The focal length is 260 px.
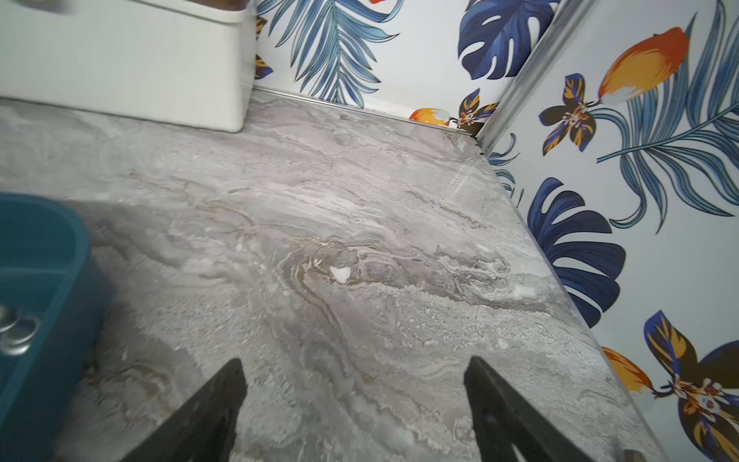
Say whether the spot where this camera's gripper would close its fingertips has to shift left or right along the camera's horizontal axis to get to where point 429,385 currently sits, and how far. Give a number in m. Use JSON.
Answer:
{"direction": "right", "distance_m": 0.060}

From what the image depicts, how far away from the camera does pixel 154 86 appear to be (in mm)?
283

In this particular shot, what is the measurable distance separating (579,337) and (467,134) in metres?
0.428

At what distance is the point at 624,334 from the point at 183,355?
48.6cm

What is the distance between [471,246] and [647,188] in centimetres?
22.2

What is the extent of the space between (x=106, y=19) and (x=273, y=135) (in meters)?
0.179

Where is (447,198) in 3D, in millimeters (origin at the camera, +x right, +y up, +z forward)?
(133, 38, 387)

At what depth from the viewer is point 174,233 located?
0.241 meters

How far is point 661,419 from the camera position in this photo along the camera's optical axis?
28.8cm

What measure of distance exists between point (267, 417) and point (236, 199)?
0.196 m

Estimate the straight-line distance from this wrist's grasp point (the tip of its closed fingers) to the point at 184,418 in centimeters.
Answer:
5.4

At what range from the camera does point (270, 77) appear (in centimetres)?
45.8

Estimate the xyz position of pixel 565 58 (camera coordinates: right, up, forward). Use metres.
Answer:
(0.351, 0.262, 0.434)

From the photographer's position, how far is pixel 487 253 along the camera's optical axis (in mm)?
341

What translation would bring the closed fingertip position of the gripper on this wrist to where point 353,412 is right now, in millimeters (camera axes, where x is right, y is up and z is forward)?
(-4, -80, 99)

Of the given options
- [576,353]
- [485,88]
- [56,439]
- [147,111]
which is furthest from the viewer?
[485,88]

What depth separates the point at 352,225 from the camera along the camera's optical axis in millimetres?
305

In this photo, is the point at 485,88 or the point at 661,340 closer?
the point at 661,340

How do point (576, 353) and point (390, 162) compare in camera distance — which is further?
point (390, 162)

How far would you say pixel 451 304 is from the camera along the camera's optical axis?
0.909 feet

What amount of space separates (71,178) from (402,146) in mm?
410

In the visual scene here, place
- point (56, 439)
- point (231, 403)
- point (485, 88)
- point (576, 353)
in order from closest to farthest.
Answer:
1. point (231, 403)
2. point (56, 439)
3. point (576, 353)
4. point (485, 88)

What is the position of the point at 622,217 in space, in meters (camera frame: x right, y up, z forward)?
(0.348, 0.010, 0.339)

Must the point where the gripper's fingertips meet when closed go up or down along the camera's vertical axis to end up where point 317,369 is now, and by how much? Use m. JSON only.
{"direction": "down", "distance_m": 0.056}

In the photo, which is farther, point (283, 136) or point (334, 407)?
point (283, 136)

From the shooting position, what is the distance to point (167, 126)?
0.320 meters

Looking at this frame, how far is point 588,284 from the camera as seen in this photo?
1.208 feet
